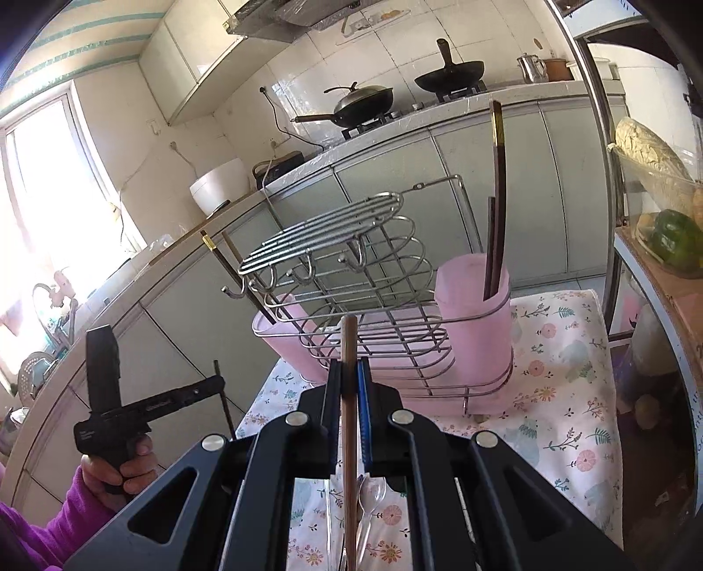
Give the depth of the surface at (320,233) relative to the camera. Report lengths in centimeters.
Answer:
It's roughly 18.6 centimeters from the lens.
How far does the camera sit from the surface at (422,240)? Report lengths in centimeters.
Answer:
About 100.1 centimeters from the camera.
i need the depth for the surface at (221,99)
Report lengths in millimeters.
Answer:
It's roughly 1288 millimeters from the lens.
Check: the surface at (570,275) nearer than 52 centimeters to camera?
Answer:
No
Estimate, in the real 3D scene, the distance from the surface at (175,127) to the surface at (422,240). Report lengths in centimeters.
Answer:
roughly 165.0 centimeters
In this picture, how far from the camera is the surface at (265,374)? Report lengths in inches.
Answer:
Roughly 40.4 inches.
